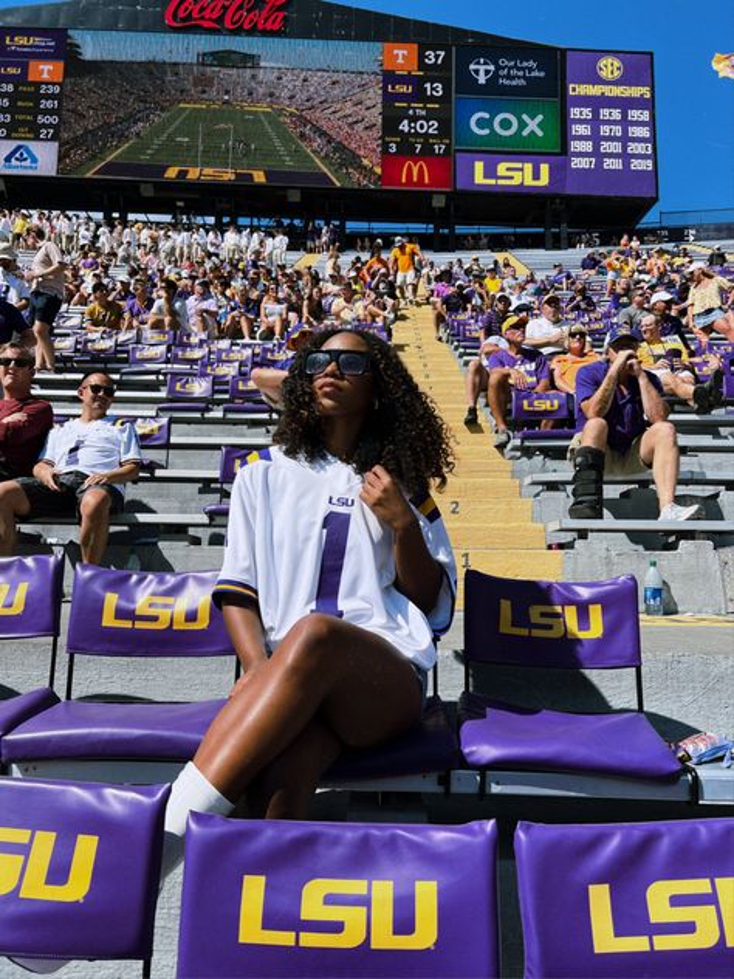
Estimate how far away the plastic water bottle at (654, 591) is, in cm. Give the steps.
Opposite edges: (653, 560), (653, 615)
Actual size ≈ 24.5 cm
Size in pixels = 615 − 560 = 55 px
Focal length ≈ 820 px
Distance from the camera = focal length × actual size ÷ size in pixels = 820 × 24.5 ÷ 55 = 365.3 cm
